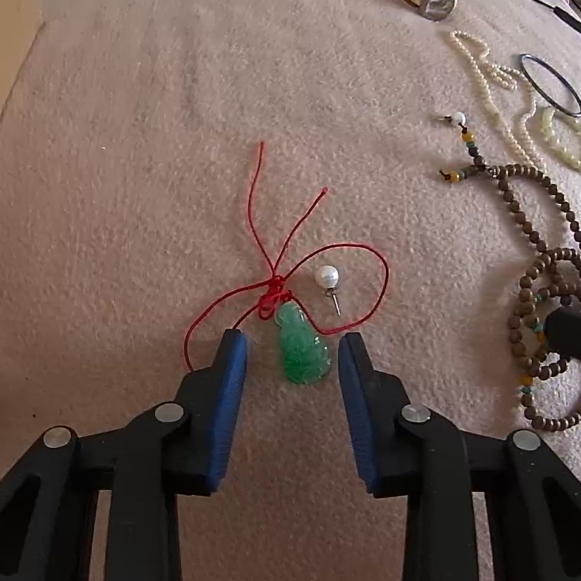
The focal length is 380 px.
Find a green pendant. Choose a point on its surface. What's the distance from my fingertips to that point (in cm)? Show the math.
Where the fingertips would meet: pixel (288, 346), depth ≈ 13.1 cm
Green pendant: pixel (306, 356), depth ≈ 12.6 cm
Ahead = object depth − fingertip depth = 12.6 − 13.1 = -0.5 cm
Right of the fingertips ≈ 0.6 cm
Down from the fingertips ≈ 0.3 cm
Distance = √(ahead² + right² + down²) = √((-0.5)² + 0.6² + 0.3²) = 0.8 cm
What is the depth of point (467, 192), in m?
0.168
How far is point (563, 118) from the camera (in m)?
0.216
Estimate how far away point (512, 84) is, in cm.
21.2
